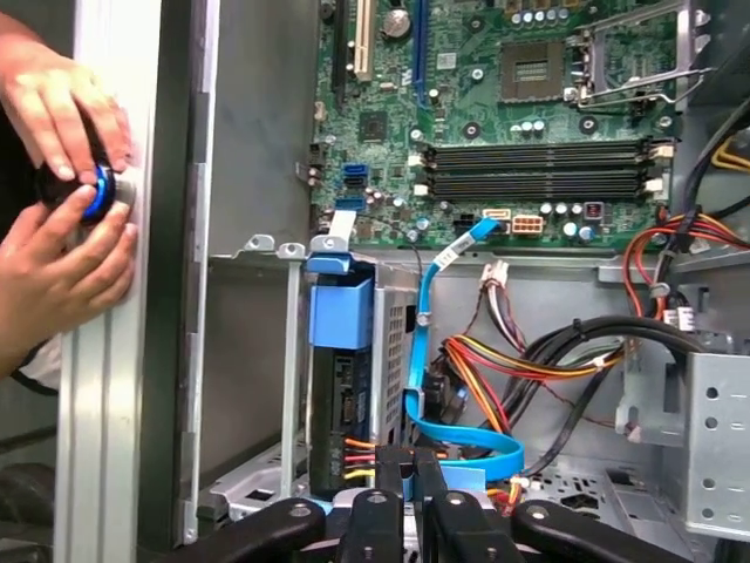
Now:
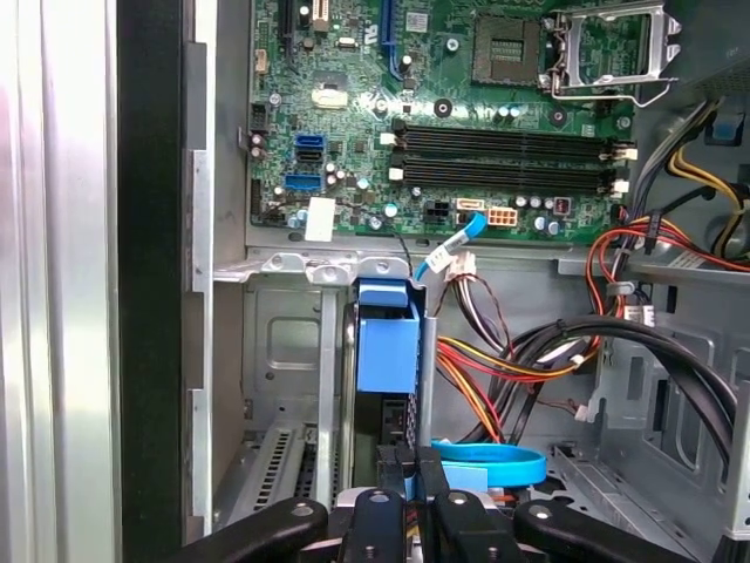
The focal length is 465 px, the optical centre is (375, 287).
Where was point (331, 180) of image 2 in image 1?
[369, 200]
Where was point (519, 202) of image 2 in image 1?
[544, 209]
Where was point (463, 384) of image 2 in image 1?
[470, 380]
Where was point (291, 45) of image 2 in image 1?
[341, 95]
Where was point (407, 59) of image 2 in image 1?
[433, 92]
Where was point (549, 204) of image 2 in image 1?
[576, 209]
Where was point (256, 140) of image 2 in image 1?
[312, 172]
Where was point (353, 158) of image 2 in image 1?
[392, 182]
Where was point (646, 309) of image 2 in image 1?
[681, 310]
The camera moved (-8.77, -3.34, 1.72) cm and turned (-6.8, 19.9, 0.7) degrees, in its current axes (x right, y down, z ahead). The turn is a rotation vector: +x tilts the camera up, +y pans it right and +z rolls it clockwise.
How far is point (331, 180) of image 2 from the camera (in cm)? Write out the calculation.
In image 1: (369, 200)
Lens distortion: small
Corrected for the turn = (369, 200) rotated by (6.8, -19.9, -0.7) degrees = (195, 134)
Parallax in x = 195 − 331 = -136 px
Pixels from centre = 195 − 375 = -180 px
Depth = (focal length × move right − pixels from centre × move ahead) / parallax = (465 × (-8.77) − (-180) × 1.72) / (-136) = (-4078.05 − (-309.6)) / (-136) = -3768.45 / (-136) = 27.7 cm
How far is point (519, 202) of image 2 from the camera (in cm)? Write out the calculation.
In image 1: (544, 209)
Lens distortion: small
Corrected for the turn = (544, 209) rotated by (6.8, -19.9, -0.7) degrees = (376, 156)
Parallax in x = 376 − 519 = -143 px
Pixels from centre = 376 − 375 = 1 px
Depth = (focal length × move right − pixels from centre × move ahead) / parallax = (465 × (-8.77) − 1 × 1.72) / (-143) = (-4078.05 − 1.72) / (-143) = -4079.77 / (-143) = 28.5 cm
